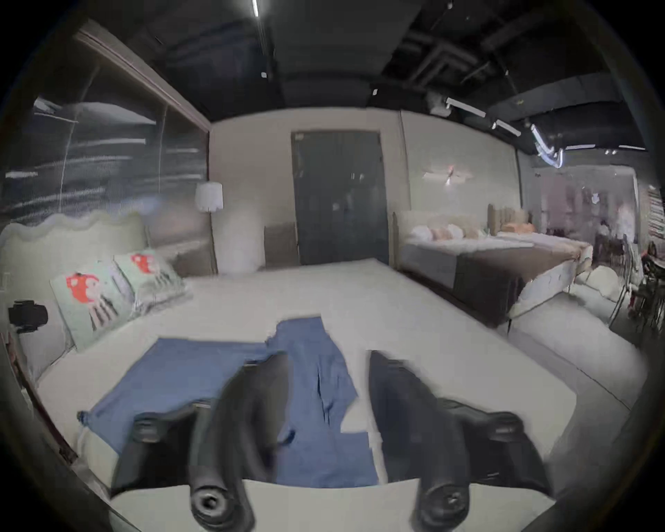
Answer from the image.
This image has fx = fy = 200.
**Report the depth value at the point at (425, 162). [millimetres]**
2873

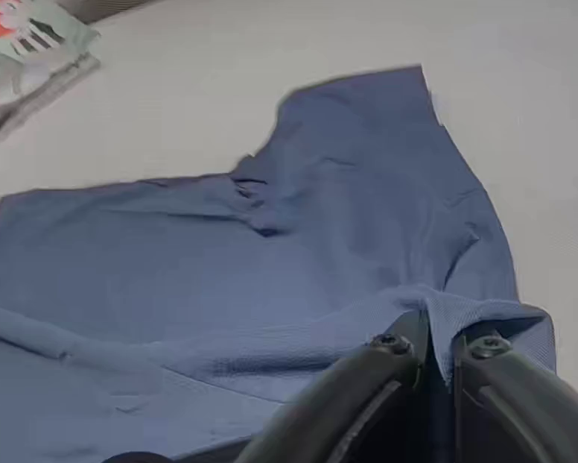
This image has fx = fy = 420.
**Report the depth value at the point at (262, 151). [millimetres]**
381

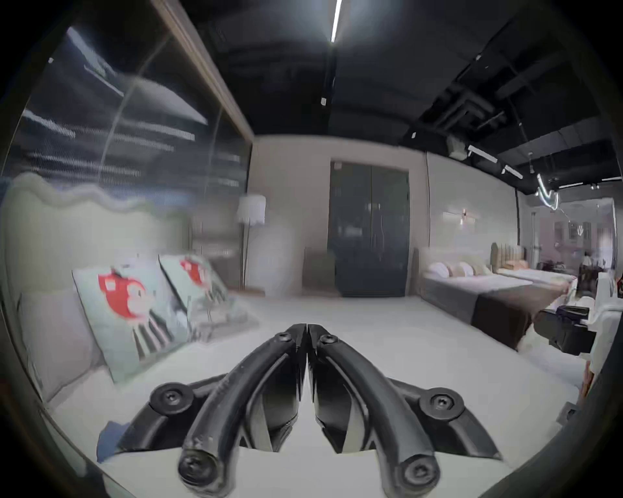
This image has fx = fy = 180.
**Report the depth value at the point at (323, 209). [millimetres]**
2896

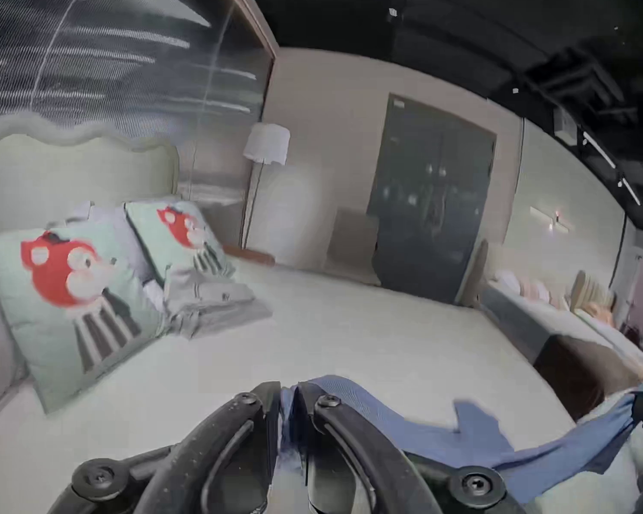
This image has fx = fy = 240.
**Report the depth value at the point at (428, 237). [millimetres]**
2753

